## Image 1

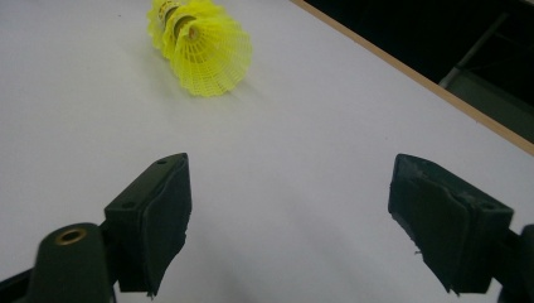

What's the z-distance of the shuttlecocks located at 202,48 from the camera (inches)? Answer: From the lens, the shuttlecocks located at 202,48 are about 9.5 inches away.
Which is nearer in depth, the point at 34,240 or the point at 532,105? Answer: Depth-wise, of the point at 34,240 and the point at 532,105, the nearer is the point at 34,240.
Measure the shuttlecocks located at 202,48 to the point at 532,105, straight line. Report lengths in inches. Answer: Going straight from the shuttlecocks located at 202,48 to the point at 532,105 covers 70.4 inches.
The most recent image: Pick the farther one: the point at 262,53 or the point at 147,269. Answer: Of the point at 262,53 and the point at 147,269, the one farther from the camera is the point at 262,53.
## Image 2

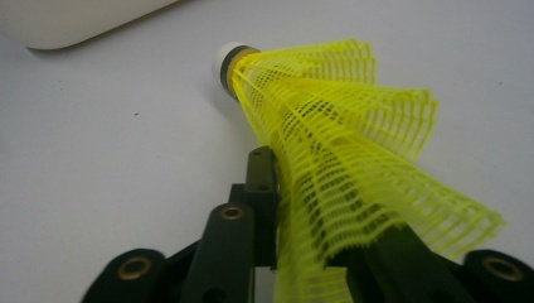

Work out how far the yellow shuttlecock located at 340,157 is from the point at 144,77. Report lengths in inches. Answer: The yellow shuttlecock located at 340,157 and the point at 144,77 sit about 5.5 inches from each other.
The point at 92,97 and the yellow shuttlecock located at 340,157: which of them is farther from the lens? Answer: Of the pair the point at 92,97 and the yellow shuttlecock located at 340,157, the one farther out is the point at 92,97.
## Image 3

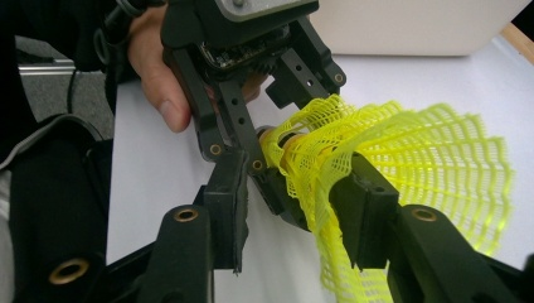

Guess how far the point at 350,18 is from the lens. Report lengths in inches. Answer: In camera coordinates, the point at 350,18 has a depth of 10.2 inches.
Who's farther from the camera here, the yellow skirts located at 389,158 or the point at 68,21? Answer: Between the yellow skirts located at 389,158 and the point at 68,21, the one lying at greater depth is the point at 68,21.
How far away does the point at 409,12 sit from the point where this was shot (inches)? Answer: The point at 409,12 is at a depth of 10.3 inches.
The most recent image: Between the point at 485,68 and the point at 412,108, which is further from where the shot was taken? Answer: Out of the point at 412,108 and the point at 485,68, the one further from the camera is the point at 485,68.
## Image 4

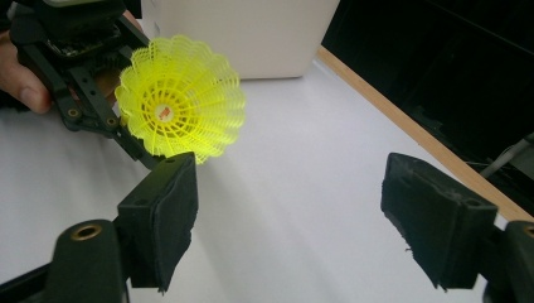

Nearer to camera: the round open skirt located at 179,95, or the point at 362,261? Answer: When the round open skirt located at 179,95 and the point at 362,261 are compared by distance to the camera, the closer is the round open skirt located at 179,95.
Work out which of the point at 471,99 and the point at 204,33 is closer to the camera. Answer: Looking at the point at 471,99 and the point at 204,33, what sits nearer the lens is the point at 204,33.
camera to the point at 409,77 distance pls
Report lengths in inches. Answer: In camera coordinates, the point at 409,77 has a depth of 55.2 inches.
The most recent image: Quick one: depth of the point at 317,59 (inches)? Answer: From where the picture was taken, the point at 317,59 is about 21.5 inches away.
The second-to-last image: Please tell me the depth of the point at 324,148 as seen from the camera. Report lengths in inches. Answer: The point at 324,148 sits 4.6 inches from the camera.
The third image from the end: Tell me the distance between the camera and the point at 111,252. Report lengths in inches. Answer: The point at 111,252 sits 4.4 inches from the camera.
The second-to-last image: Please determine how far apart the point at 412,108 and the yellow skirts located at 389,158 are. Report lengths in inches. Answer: The distance of the point at 412,108 from the yellow skirts located at 389,158 is about 7.2 inches.
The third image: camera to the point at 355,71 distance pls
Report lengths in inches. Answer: The point at 355,71 is at a depth of 11.6 inches.
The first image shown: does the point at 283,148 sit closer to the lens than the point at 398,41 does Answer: Yes
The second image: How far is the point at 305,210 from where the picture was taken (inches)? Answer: Measured from the camera, the point at 305,210 is 3.0 inches away.
